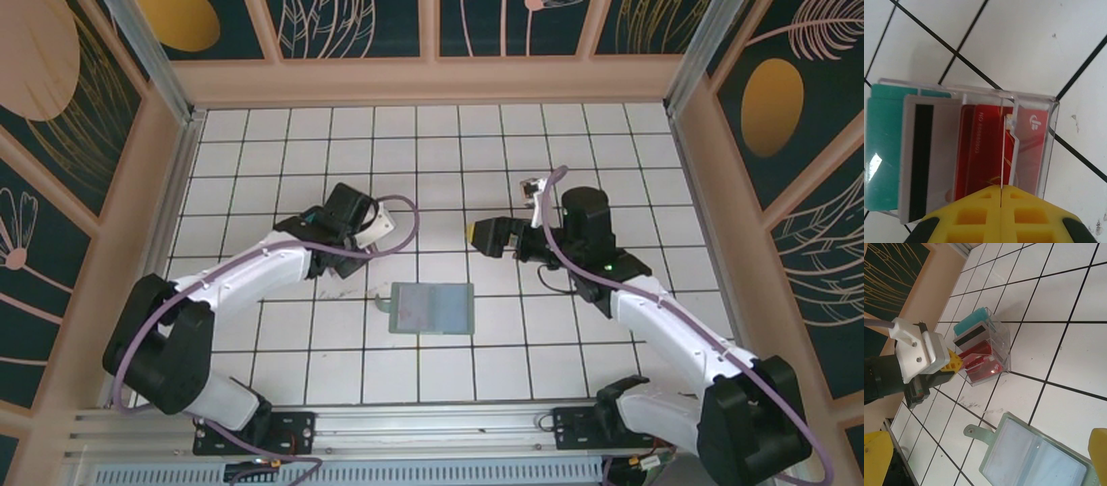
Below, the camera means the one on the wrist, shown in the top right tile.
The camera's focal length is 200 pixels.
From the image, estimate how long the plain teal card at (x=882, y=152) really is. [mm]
82 millimetres
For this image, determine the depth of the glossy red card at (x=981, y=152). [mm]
129 millimetres
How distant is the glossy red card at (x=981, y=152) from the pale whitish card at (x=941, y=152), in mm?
31 millimetres
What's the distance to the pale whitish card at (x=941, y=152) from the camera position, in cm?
13.9 centimetres
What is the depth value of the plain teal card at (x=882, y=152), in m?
0.139 metres
